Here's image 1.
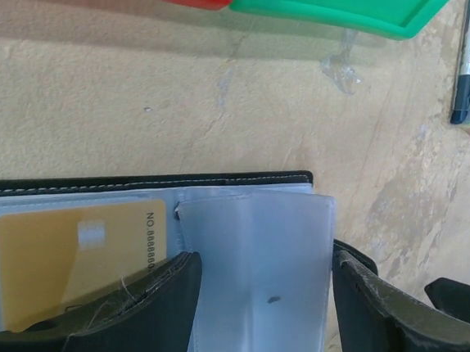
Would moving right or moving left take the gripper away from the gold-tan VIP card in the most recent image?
right
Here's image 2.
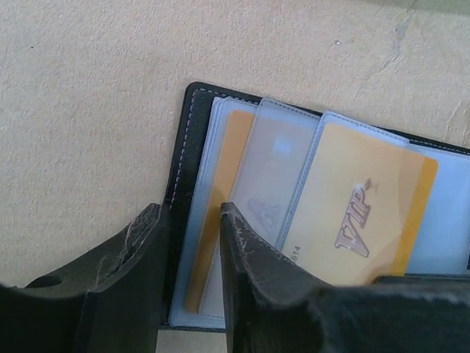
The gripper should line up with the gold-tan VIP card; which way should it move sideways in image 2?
right
